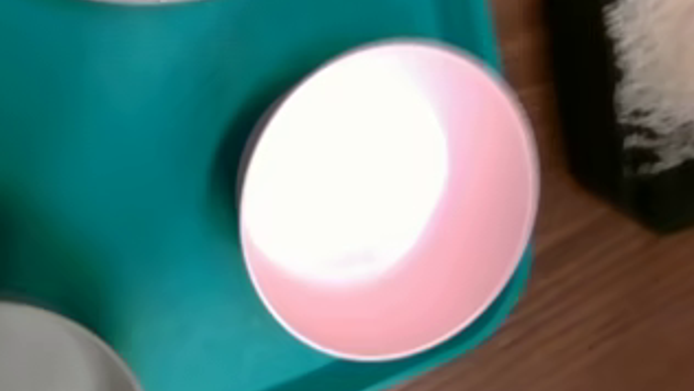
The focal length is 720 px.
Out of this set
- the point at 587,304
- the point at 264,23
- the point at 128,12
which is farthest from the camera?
the point at 587,304

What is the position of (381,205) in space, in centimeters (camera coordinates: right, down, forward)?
(1.3, 0.4, 31.6)

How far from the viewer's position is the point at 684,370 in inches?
16.52

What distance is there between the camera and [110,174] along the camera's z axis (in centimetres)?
27.0

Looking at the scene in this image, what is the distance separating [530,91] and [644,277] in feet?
0.412

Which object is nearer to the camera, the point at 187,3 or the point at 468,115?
the point at 187,3

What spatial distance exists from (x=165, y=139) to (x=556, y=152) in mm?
186

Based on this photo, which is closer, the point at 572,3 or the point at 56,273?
the point at 56,273

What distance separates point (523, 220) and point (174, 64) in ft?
0.494

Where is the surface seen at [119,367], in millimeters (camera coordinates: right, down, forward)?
(-79, 60, 240)

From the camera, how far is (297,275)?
0.307 m

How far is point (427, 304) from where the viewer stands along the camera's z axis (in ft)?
1.021

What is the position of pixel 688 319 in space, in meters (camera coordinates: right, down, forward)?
(0.180, 0.066, 0.412)

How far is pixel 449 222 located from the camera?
320mm

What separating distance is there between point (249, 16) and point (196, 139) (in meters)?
0.053

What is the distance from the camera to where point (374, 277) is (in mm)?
320

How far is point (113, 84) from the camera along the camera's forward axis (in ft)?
0.865

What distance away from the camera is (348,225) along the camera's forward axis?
1.025ft

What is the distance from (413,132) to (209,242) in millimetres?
98

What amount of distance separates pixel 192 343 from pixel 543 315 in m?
0.177

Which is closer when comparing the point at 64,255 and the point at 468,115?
the point at 64,255

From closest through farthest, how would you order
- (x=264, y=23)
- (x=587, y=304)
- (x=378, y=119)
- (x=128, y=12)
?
(x=128, y=12) < (x=264, y=23) < (x=378, y=119) < (x=587, y=304)

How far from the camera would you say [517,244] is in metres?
0.295
